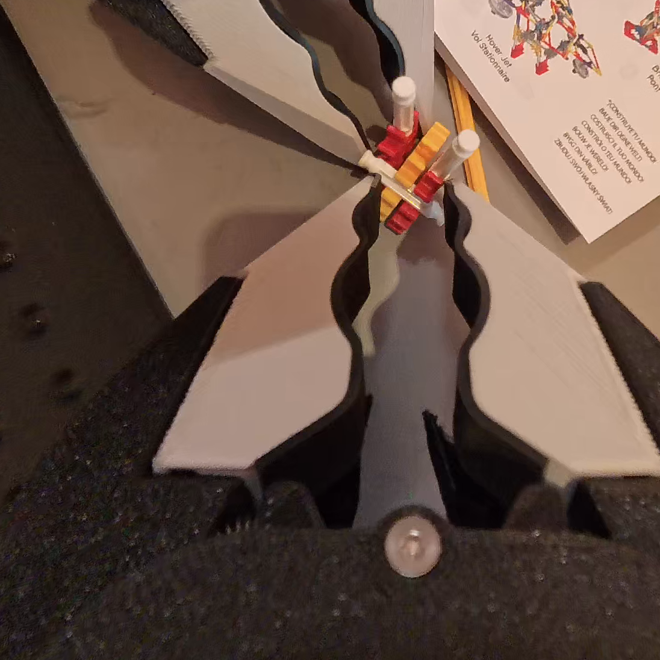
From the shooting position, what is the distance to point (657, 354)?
2.88 inches

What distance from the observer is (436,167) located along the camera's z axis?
0.13 m

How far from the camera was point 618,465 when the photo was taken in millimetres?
62

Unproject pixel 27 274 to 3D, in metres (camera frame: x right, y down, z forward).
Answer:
(-0.086, -0.020, 0.160)

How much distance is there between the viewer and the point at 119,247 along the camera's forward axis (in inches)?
6.72

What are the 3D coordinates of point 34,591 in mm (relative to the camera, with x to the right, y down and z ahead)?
(-29, 25, 64)

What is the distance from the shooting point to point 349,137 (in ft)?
0.46

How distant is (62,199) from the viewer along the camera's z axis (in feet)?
0.54

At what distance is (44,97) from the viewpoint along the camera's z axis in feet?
0.57

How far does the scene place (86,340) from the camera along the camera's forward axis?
0.16 m

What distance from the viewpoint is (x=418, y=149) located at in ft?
0.45
